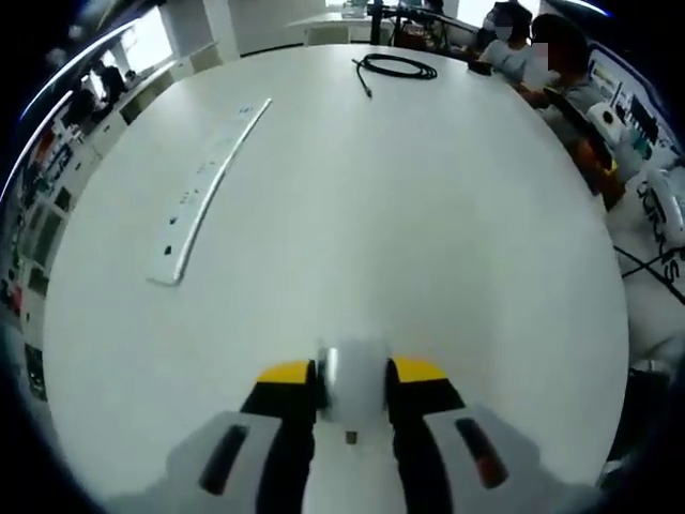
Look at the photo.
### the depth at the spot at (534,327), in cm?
13.6 centimeters

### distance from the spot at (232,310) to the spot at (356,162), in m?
0.173 meters

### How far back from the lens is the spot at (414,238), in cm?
17.1 centimeters

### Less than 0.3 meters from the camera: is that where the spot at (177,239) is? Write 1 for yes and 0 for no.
1

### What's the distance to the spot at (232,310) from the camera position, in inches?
5.9 inches

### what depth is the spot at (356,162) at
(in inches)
8.2 inches

